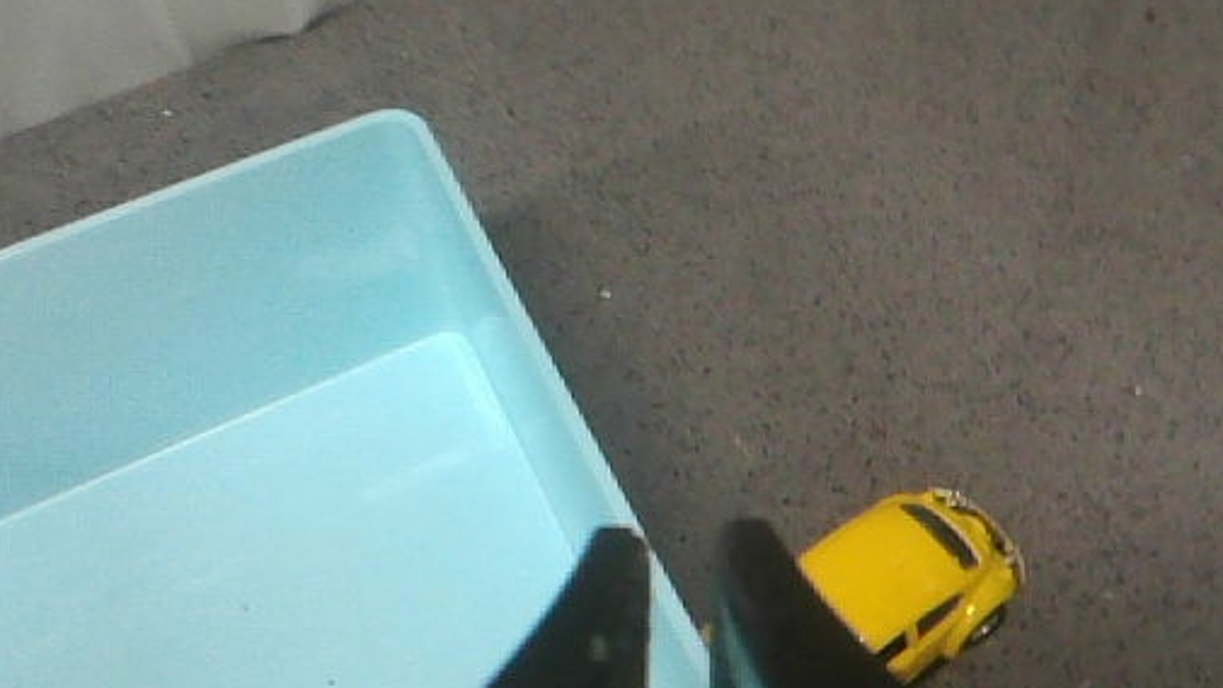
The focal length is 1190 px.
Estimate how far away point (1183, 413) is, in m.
0.398
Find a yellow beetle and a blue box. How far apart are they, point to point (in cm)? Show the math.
Yellow beetle: at (921, 575), depth ≈ 33.1 cm
Blue box: at (253, 473), depth ≈ 40.7 cm
Difference in the image plane ≈ 21.2 cm
Depth difference = 40.7 − 33.1 = 7.6 cm
Straight-line distance = √(difference in the image plane² + depth difference²) = √(21.2² + 7.6²) = 22.5 cm
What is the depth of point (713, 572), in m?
0.377
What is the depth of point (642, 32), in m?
0.548
